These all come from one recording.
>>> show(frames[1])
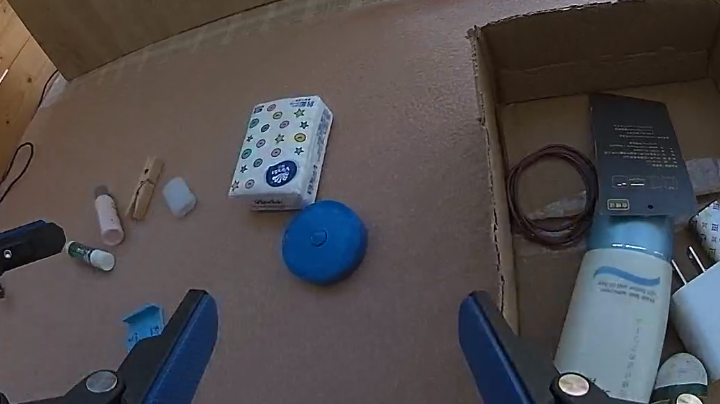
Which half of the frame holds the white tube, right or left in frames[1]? right
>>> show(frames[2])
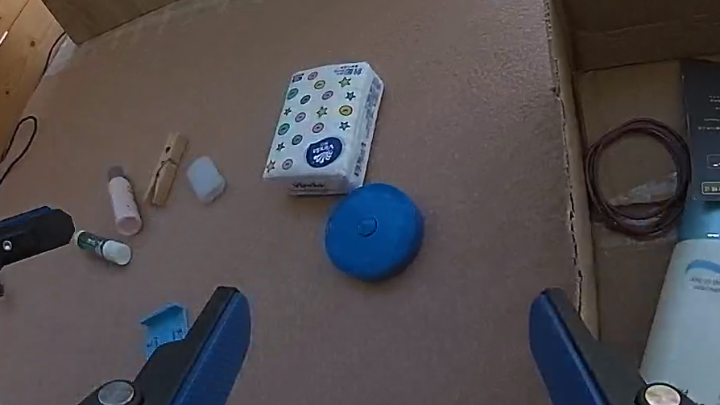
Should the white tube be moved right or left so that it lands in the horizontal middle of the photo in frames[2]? left
